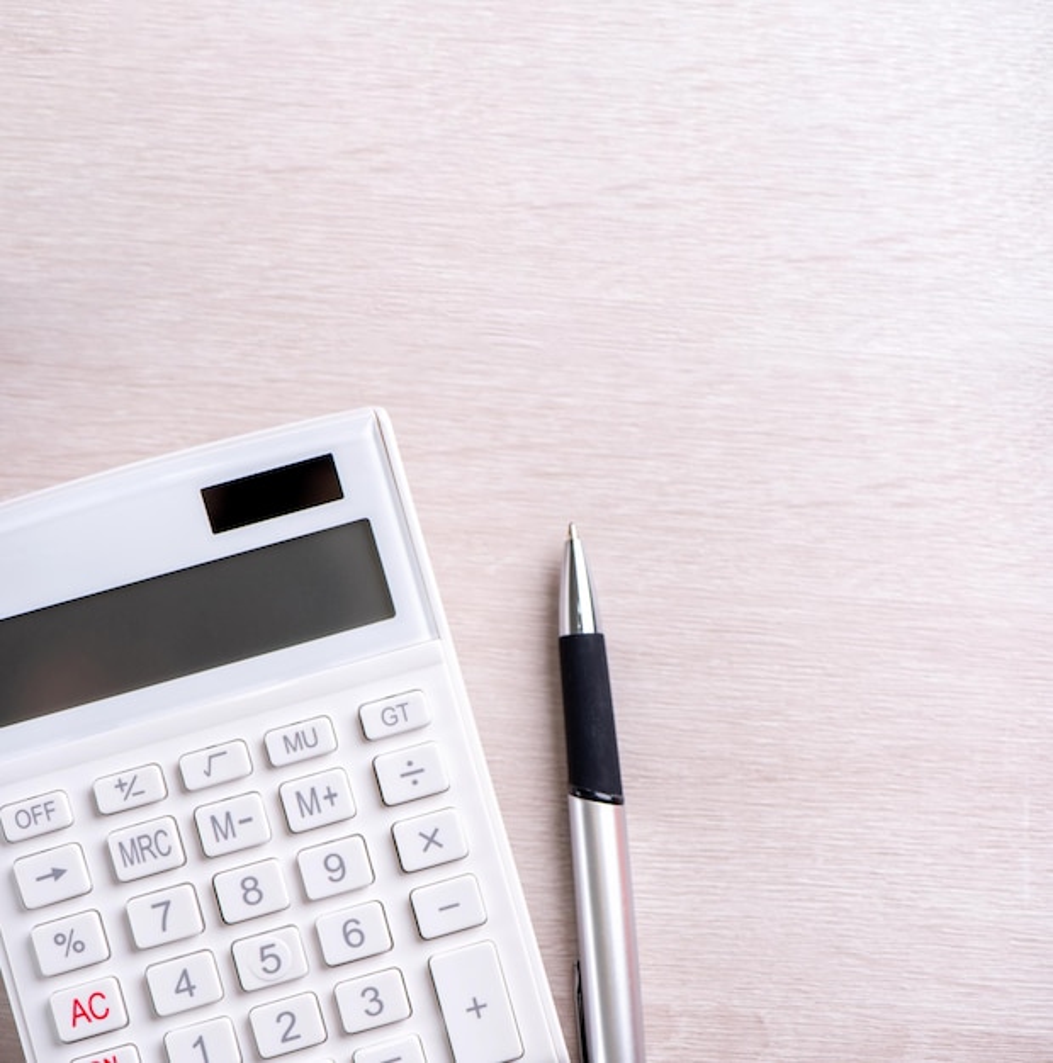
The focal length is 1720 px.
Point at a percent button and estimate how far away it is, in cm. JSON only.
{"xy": [70, 943], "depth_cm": 35.3}
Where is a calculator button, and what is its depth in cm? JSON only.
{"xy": [89, 1011], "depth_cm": 35.2}
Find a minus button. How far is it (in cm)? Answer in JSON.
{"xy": [447, 907], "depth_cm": 35.4}
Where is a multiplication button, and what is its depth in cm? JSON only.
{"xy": [430, 841], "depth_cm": 35.5}
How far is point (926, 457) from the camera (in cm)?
40.2
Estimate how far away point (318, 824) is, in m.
0.355
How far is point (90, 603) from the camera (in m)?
0.364
